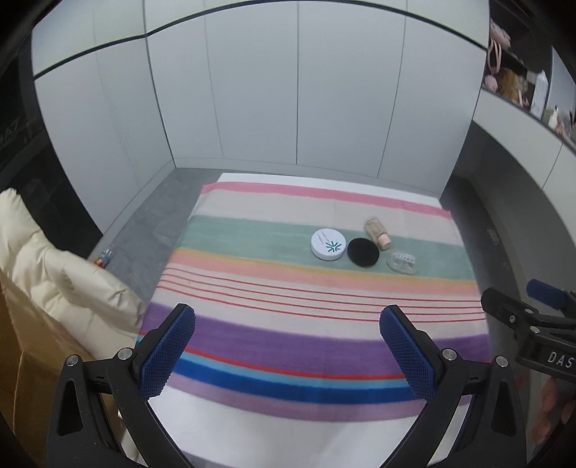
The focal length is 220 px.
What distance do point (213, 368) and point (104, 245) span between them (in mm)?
1153

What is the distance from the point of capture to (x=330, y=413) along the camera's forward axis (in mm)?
200

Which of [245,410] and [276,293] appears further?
[276,293]

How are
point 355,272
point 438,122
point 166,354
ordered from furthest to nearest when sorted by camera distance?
point 438,122 > point 355,272 > point 166,354

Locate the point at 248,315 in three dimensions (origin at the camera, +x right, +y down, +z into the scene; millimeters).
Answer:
(-52, 97, 284)

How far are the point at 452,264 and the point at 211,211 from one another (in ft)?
1.574

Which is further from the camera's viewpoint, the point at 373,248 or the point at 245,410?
the point at 373,248

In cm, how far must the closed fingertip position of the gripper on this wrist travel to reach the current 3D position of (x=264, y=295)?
18.1

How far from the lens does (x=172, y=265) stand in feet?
1.090

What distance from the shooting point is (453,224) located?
1.310 ft

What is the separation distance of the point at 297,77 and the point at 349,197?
792mm

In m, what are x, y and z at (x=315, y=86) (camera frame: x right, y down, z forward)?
(0.135, -0.742, 0.847)

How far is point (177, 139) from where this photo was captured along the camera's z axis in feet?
4.033

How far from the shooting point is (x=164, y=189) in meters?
1.242

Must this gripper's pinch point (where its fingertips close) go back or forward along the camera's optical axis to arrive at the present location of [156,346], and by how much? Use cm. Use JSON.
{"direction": "back", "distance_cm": 6.2}

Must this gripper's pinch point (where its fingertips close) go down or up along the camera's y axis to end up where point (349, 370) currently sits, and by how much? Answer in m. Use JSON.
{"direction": "down", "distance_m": 0.124}

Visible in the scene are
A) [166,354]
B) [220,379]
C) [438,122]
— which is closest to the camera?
[166,354]

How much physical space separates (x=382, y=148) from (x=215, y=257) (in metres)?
1.042

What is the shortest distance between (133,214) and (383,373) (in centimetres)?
141.7

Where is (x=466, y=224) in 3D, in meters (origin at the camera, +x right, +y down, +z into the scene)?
(1.135, -0.119, 1.054)

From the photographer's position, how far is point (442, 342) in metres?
0.243

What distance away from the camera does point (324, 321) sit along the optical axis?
0.279 meters

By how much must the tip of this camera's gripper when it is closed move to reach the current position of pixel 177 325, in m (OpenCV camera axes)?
(-0.049, 0.003, -0.044)

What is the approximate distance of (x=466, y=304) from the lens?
277 mm

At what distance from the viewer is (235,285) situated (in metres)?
0.313

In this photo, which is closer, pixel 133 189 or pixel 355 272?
pixel 355 272

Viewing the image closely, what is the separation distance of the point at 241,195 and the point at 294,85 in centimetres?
79.1
